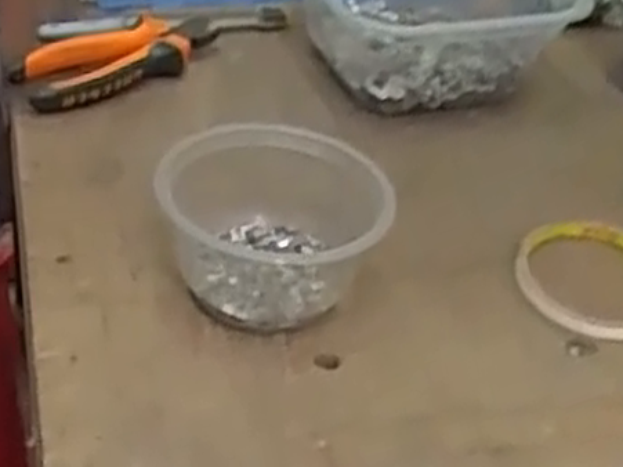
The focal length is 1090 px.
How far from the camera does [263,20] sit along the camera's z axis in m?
0.781

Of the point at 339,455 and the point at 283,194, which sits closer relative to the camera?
the point at 339,455

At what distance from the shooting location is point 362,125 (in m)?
0.709

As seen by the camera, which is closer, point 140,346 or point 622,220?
point 140,346

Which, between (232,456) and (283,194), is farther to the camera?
(283,194)

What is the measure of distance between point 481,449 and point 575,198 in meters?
0.212

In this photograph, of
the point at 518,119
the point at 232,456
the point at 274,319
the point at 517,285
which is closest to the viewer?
the point at 232,456

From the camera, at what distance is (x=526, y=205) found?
661mm

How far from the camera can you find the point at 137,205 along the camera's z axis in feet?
1.988

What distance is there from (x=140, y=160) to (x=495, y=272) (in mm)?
214

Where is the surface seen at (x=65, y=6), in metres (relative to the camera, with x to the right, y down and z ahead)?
(-0.188, -0.174, 0.813)

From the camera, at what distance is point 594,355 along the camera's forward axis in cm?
56.4

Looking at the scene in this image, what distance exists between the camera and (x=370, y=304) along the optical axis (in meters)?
0.572

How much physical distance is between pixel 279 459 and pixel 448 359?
112 millimetres

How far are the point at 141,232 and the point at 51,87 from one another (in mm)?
143

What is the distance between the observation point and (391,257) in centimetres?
60.1

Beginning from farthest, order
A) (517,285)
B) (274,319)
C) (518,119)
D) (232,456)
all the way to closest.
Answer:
(518,119) > (517,285) > (274,319) > (232,456)

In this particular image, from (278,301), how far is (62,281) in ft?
0.372

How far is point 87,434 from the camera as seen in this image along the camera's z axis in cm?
48.1

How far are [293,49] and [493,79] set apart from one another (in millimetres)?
141

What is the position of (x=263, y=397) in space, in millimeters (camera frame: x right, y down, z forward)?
(-23, 76, 515)

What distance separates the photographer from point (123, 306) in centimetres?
54.3

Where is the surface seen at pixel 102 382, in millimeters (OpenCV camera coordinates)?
(-97, 69, 507)
